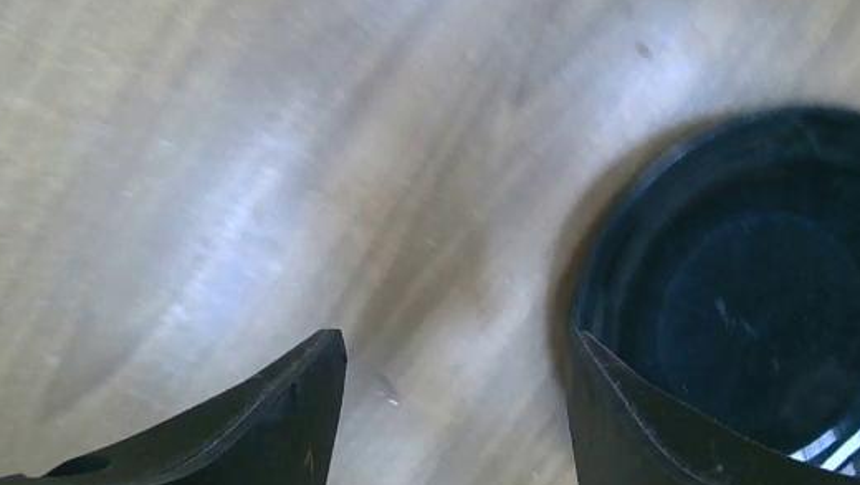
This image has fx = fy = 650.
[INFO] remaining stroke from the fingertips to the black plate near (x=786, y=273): 6.0 centimeters
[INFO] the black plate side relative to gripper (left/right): right
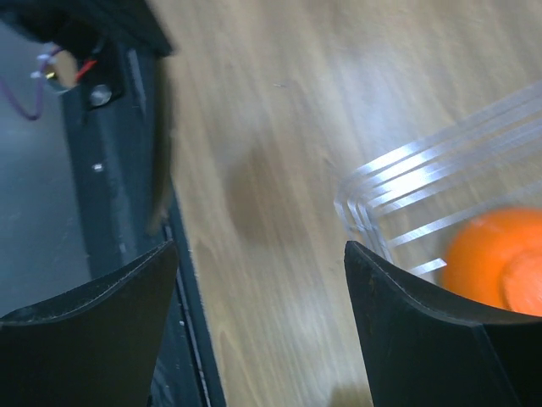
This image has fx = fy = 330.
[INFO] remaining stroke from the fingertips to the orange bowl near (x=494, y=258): 4.0 centimeters
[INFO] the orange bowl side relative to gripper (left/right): right
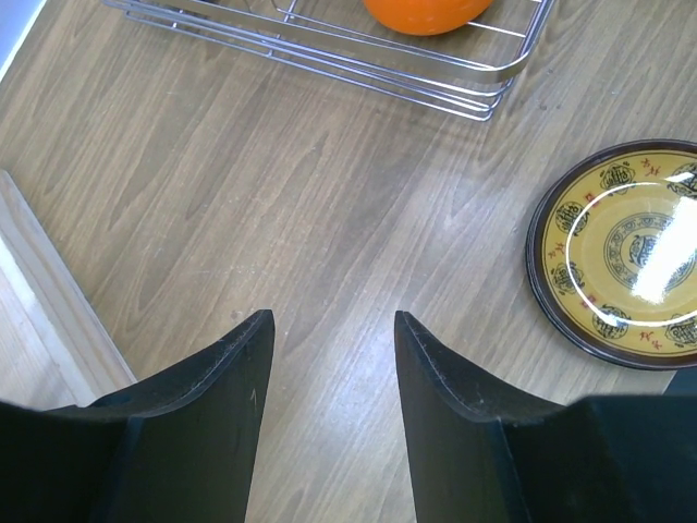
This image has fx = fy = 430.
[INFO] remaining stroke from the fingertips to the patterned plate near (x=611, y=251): 11.6 centimeters
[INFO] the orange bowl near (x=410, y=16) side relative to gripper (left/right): right
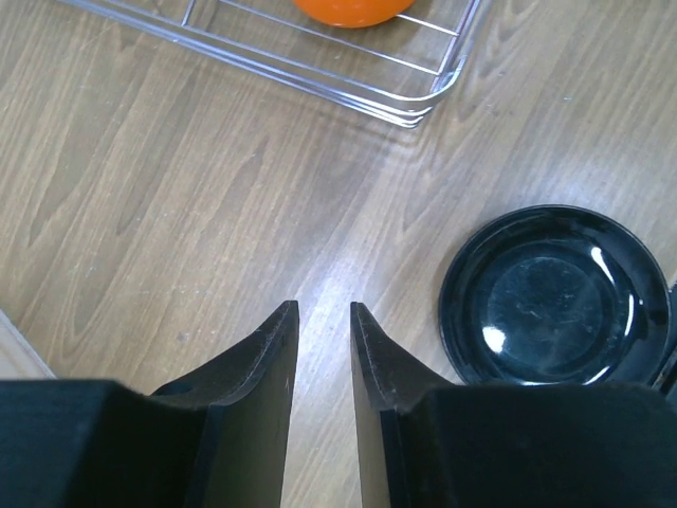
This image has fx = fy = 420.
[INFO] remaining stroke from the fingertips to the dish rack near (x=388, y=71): 23.0 centimeters
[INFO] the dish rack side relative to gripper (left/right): right
